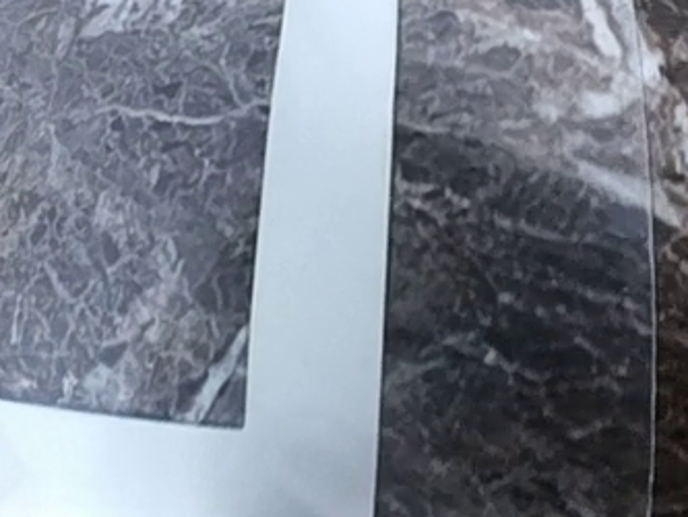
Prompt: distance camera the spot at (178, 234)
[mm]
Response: 140

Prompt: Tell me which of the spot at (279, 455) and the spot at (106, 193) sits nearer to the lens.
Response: spot at (279, 455)

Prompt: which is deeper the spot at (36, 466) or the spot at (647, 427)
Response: spot at (36, 466)

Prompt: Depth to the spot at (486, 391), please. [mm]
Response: 113

